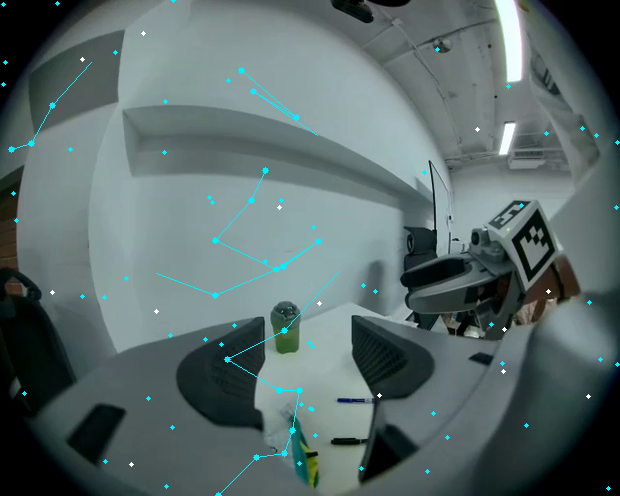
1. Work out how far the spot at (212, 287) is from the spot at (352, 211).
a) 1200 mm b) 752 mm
b
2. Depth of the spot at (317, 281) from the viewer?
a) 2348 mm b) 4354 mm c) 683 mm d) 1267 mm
c
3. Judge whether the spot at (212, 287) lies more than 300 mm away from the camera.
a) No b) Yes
b
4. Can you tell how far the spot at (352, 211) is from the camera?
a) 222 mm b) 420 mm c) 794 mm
c
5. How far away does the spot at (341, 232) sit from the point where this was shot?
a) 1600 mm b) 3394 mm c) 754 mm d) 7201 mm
c
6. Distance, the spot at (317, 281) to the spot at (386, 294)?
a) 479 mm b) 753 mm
b
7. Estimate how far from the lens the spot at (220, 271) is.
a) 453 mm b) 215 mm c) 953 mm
a
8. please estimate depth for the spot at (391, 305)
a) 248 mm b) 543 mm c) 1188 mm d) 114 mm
c
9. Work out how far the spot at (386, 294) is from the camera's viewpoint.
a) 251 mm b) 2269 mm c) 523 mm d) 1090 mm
d
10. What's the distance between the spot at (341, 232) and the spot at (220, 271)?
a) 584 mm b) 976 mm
a
